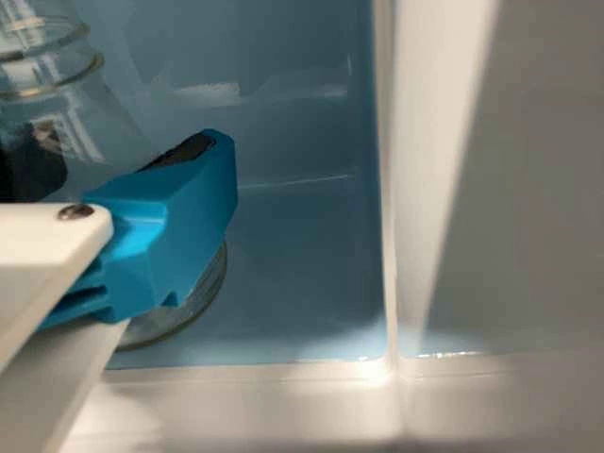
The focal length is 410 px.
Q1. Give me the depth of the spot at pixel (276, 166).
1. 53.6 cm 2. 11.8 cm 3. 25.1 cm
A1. 3.

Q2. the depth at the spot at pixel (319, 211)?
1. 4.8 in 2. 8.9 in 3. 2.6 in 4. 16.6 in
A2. 2.

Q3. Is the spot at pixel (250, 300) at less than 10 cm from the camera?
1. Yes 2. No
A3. 2.

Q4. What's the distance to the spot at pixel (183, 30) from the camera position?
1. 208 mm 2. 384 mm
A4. 1.

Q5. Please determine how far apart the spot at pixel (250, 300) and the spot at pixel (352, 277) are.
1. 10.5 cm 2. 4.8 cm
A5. 2.

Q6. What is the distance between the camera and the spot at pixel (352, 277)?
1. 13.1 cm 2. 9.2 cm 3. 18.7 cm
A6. 3.

